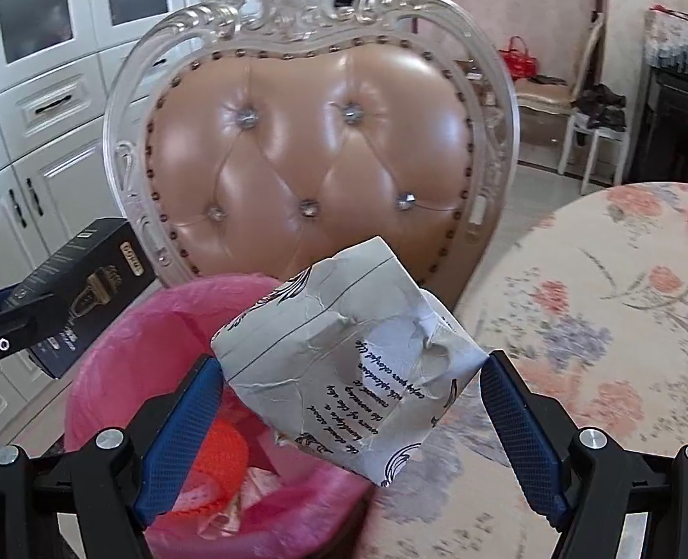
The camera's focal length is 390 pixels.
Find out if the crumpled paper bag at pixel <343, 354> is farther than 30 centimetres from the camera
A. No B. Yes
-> A. No
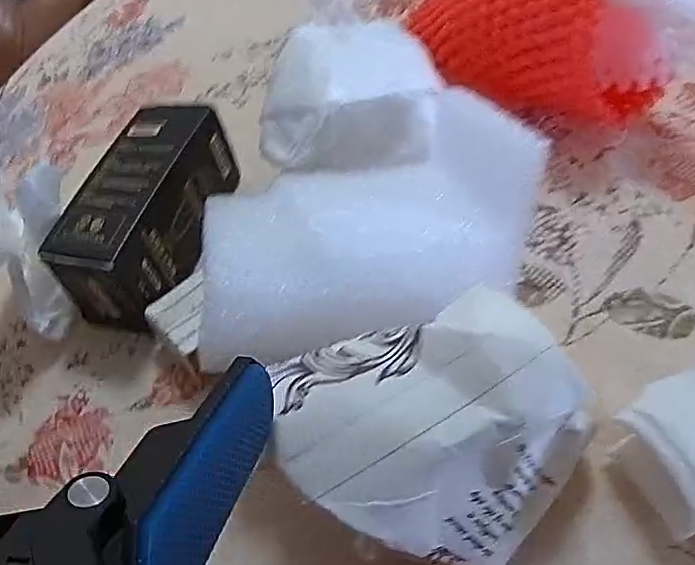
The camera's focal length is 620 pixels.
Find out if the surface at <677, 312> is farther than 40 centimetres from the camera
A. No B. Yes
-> A. No
